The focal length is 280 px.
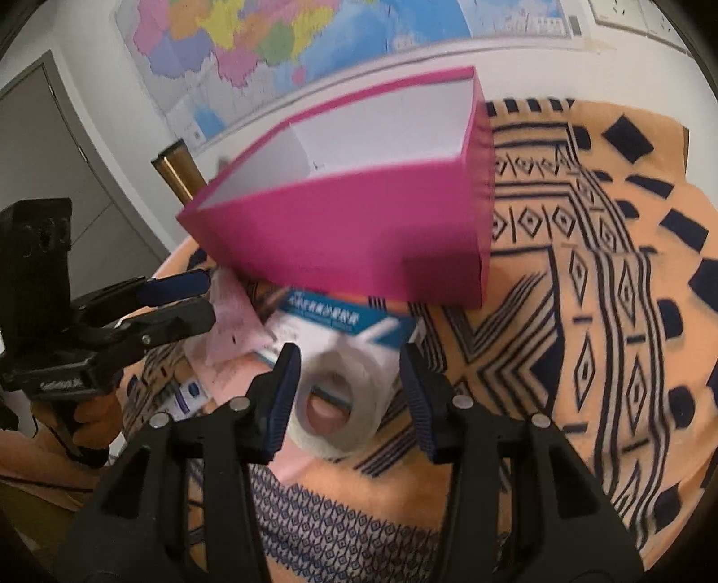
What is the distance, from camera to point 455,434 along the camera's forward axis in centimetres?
6.5

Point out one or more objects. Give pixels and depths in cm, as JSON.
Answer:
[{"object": "blue-and-white carton", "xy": [341, 322], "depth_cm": 18.0}, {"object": "orange patterned cloth", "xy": [584, 313], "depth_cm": 12.3}]

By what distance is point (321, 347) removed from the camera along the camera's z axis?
0.566 ft

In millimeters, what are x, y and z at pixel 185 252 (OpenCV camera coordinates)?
(-320, -58, 474)

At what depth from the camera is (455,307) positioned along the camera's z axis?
0.561 feet

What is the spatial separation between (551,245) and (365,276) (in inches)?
5.70

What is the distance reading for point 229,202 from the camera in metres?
0.181

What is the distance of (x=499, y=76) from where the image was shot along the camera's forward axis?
0.764 ft

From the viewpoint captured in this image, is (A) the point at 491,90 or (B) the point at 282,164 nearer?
(A) the point at 491,90

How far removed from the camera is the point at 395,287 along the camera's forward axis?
0.605ft

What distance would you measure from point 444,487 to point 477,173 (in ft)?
0.517

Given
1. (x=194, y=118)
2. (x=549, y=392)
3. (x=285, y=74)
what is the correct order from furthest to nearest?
1. (x=194, y=118)
2. (x=285, y=74)
3. (x=549, y=392)

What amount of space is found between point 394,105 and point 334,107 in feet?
0.279

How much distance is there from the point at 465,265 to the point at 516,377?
6.9 cm

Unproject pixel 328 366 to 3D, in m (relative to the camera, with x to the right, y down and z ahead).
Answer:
(-0.011, 0.047, 0.147)

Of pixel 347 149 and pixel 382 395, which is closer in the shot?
pixel 382 395

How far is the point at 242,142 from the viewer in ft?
1.733

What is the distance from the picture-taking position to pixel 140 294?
158 mm
